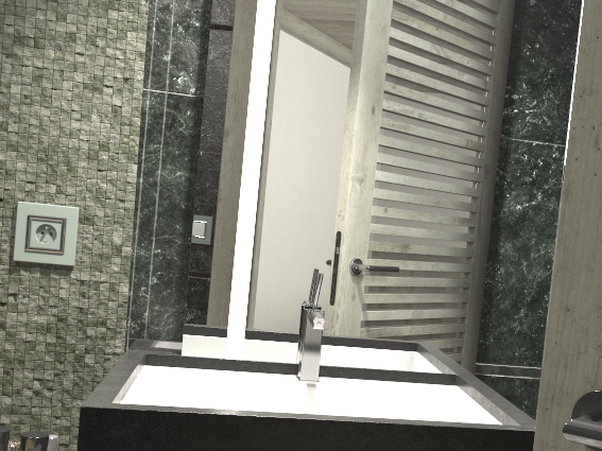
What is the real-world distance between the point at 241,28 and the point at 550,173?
0.80 metres

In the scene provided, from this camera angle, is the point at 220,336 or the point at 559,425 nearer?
the point at 559,425

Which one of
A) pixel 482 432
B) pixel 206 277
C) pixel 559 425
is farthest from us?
pixel 206 277

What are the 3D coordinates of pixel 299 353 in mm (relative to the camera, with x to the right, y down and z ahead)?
(-2, 288, 2105)

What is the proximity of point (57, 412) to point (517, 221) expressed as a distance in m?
1.14

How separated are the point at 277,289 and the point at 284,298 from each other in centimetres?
3

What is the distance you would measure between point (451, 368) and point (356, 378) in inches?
9.0

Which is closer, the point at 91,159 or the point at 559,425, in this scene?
the point at 559,425

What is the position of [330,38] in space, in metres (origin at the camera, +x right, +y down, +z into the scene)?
(0.07, -0.42, 2.14)

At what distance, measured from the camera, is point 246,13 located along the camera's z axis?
7.00 feet

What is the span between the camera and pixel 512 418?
5.60 ft

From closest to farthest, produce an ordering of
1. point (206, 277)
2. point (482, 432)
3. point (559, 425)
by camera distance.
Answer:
point (559, 425), point (482, 432), point (206, 277)

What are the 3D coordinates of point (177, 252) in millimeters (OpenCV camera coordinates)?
(-270, 62, 2179)

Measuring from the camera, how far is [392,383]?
2141mm

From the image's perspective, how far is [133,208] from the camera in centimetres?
217

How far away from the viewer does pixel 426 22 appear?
84.8 inches

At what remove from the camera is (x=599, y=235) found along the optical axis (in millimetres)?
901

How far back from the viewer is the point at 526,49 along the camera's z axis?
2215 millimetres

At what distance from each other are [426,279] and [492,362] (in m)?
0.28

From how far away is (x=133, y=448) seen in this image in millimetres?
1567

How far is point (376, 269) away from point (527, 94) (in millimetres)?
564

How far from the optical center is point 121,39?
7.10ft
